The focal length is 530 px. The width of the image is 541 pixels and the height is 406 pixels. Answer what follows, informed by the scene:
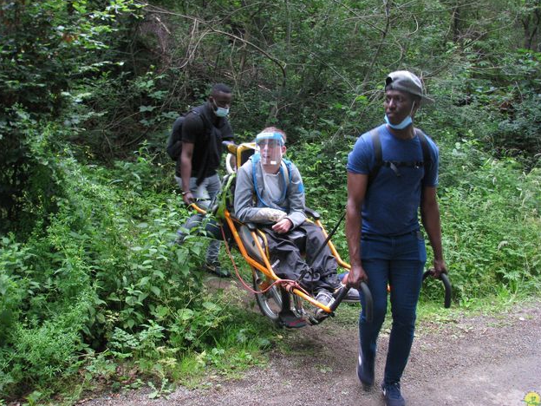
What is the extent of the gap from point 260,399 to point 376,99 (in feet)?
20.8

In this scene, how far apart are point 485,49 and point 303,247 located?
31.2ft

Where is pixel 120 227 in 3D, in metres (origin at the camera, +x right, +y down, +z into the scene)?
(-1.45, 0.24, 5.14)

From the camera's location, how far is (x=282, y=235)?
4.80 m

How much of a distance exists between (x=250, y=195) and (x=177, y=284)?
106 cm

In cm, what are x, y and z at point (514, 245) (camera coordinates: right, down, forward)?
(327, 57, 710)

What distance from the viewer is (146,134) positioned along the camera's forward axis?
9.57 metres

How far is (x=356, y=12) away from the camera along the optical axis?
962cm

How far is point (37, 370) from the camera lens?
3.92m

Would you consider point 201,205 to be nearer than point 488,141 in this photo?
Yes

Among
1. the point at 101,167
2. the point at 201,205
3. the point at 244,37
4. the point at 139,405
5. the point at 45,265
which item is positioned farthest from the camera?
the point at 244,37

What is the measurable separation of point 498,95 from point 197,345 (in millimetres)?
10352

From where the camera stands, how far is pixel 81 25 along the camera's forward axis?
17.0ft

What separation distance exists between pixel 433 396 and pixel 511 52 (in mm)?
11929

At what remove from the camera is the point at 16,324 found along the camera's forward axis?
13.2 feet

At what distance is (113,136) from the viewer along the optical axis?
935 centimetres

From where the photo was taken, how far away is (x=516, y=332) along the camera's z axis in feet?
17.5

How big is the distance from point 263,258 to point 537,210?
5470mm

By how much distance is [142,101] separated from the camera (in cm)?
991

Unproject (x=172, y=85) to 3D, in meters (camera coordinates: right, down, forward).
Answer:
(-1.74, -2.10, 9.51)

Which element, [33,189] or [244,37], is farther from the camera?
[244,37]

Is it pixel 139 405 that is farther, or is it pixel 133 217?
pixel 133 217

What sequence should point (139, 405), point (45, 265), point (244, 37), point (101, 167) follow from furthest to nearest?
point (244, 37), point (101, 167), point (45, 265), point (139, 405)
